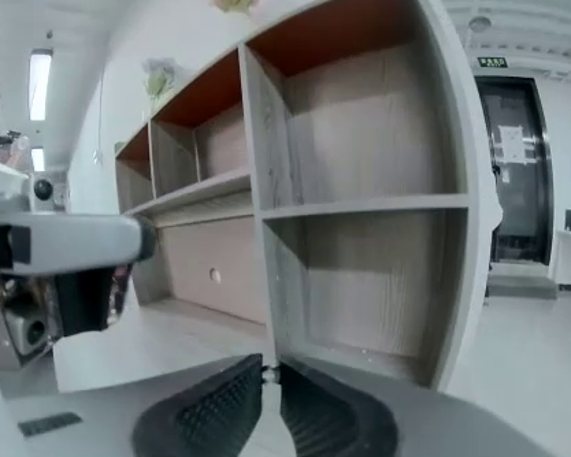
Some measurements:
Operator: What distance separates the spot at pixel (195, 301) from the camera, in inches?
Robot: 25.5 inches
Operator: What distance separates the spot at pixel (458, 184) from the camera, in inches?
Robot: 7.7 inches
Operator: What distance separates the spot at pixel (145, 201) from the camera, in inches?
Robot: 26.6 inches
